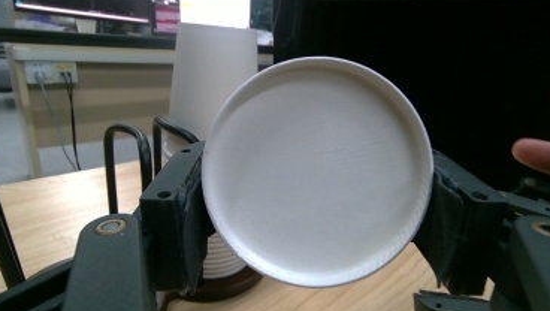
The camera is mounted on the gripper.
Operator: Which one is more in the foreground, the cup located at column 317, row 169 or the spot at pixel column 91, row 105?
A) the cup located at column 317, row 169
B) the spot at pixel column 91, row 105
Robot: A) the cup located at column 317, row 169
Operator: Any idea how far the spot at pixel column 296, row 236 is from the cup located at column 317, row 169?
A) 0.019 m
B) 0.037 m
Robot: A) 0.019 m
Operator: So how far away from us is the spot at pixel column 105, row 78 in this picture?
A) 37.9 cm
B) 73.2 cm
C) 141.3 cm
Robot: C) 141.3 cm
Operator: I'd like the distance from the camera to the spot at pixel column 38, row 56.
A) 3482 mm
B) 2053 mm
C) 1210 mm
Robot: C) 1210 mm
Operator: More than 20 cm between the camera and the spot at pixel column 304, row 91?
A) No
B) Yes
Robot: A) No
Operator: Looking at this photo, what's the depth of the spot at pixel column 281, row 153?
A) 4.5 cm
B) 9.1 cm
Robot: B) 9.1 cm
